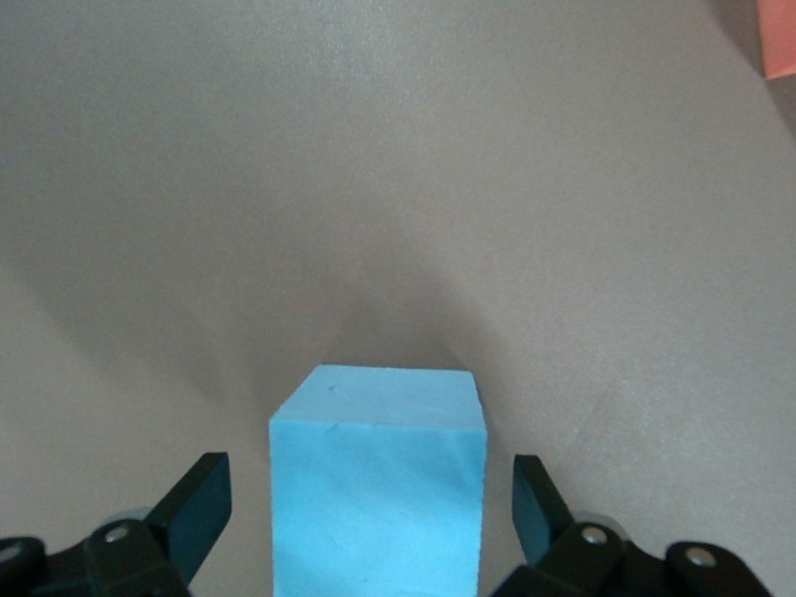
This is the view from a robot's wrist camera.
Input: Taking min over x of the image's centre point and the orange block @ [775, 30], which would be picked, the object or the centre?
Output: The centre
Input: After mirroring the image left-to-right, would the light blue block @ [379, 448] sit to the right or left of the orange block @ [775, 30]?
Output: Right
